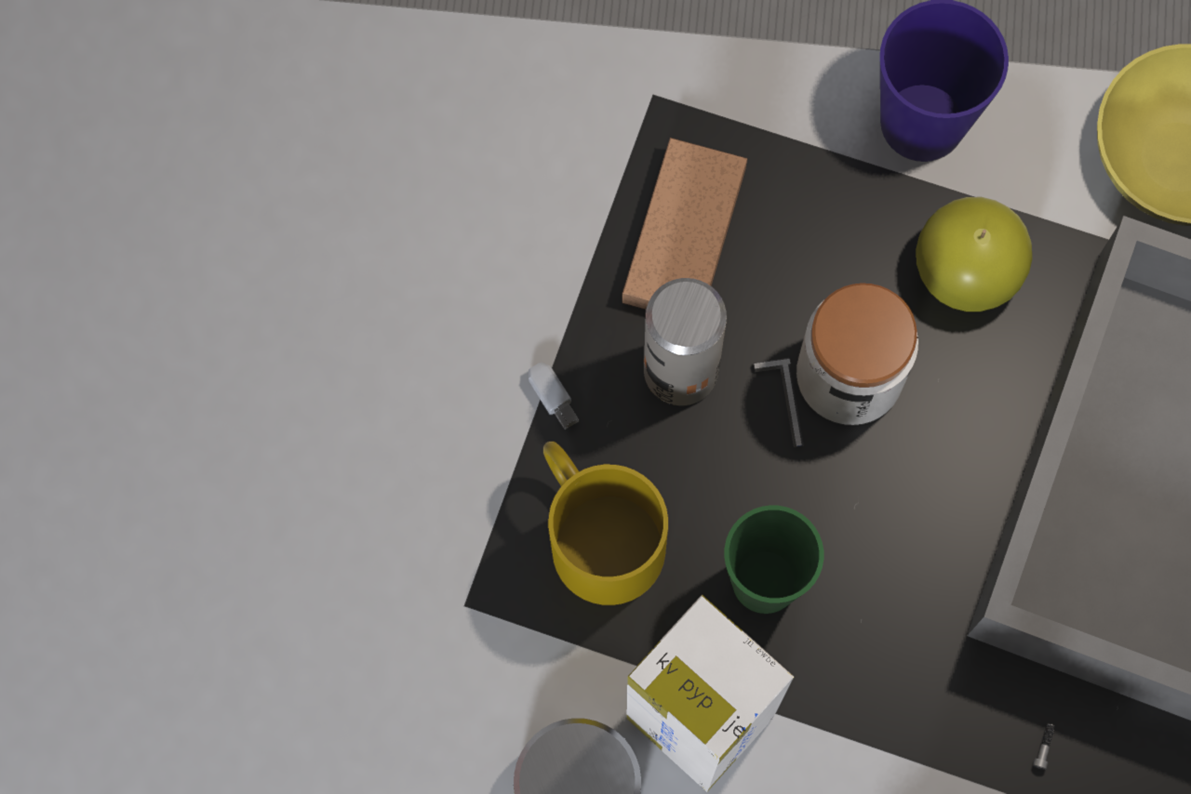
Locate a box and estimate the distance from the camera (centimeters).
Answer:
[704,693], 133.2 centimeters

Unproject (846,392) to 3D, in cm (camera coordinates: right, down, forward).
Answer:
(16.8, -0.3, 150.0)

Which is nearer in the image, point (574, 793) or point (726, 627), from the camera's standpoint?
point (726, 627)

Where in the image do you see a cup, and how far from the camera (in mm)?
[938, 76], 1630 mm

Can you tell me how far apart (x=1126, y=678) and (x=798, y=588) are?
223 millimetres

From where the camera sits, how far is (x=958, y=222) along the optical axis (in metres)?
1.54

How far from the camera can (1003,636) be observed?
1.50 metres

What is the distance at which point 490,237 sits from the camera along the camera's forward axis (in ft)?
5.32

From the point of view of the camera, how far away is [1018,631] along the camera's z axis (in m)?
1.47

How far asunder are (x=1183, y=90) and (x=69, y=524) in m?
0.86

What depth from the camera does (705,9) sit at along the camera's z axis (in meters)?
2.64

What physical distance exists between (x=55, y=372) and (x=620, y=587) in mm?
442

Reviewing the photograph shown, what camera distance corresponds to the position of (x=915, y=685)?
1.53m

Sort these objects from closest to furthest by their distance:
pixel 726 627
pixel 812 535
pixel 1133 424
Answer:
pixel 726 627 → pixel 812 535 → pixel 1133 424

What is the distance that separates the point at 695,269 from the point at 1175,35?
1.25m

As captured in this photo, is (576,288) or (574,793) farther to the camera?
(576,288)

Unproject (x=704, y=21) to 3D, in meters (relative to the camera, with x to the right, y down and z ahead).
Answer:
(0.129, -0.442, 2.632)

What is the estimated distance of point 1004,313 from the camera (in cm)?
160.0

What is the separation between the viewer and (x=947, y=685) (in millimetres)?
1529
